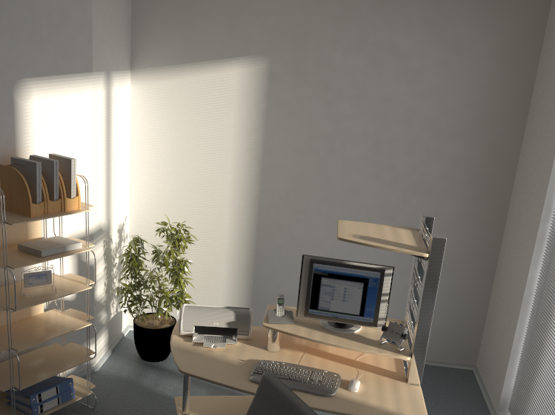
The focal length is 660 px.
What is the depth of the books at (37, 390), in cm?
417.2
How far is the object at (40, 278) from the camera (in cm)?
392.5
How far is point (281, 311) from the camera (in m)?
3.780
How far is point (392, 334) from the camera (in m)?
3.583
